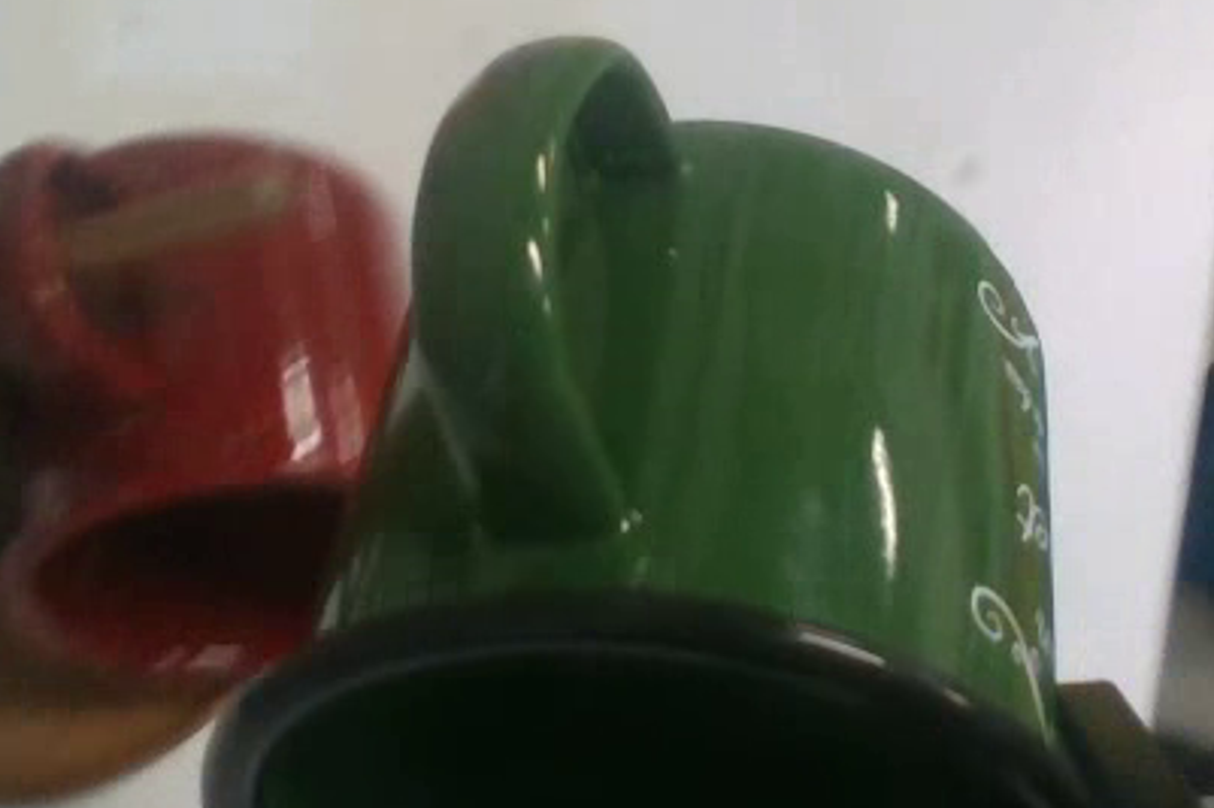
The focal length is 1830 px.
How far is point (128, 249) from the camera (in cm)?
33.8
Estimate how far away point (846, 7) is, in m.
0.593
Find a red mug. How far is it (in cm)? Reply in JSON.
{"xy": [192, 295], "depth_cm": 35.3}
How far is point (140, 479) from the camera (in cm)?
34.0
